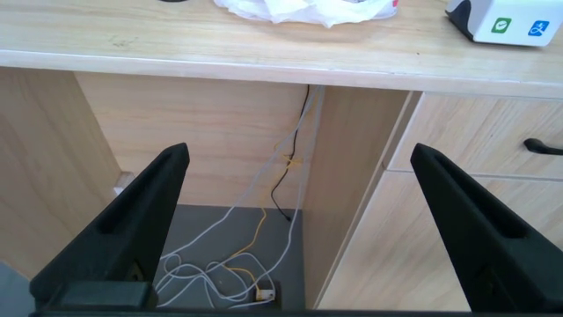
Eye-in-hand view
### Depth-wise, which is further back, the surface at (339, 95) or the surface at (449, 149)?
surface at (339, 95)

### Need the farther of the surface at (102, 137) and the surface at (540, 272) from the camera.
surface at (102, 137)

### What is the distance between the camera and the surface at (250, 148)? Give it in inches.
41.2

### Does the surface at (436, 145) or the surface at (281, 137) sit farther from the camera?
surface at (281, 137)

